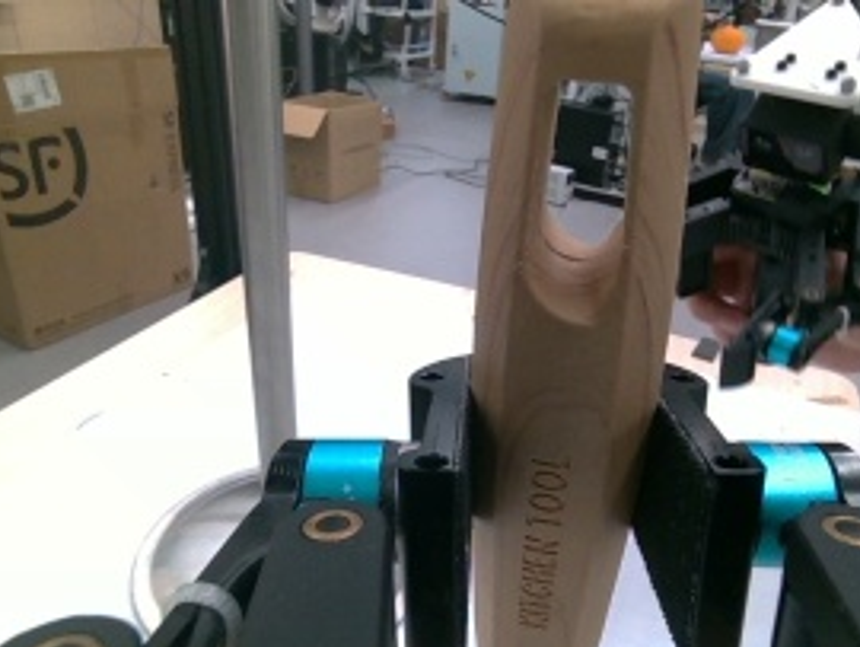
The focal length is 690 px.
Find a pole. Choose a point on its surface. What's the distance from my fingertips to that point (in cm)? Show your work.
Where the fingertips would meet: pixel (543, 428), depth: about 11.4 cm
Pole: pixel (259, 240), depth: about 26.4 cm
Ahead = object depth - fingertip depth = 26.4 - 11.4 = 15.0 cm
Right of the fingertips: about -9.6 cm
Down from the fingertips: about -6.2 cm
Straight-line distance = sqrt(ahead^2 + right^2 + down^2) = sqrt(15.0^2 + (-9.6)^2 + (-6.2)^2) = 18.9 cm
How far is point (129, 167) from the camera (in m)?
1.719
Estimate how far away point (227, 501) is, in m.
0.385
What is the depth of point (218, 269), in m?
1.413
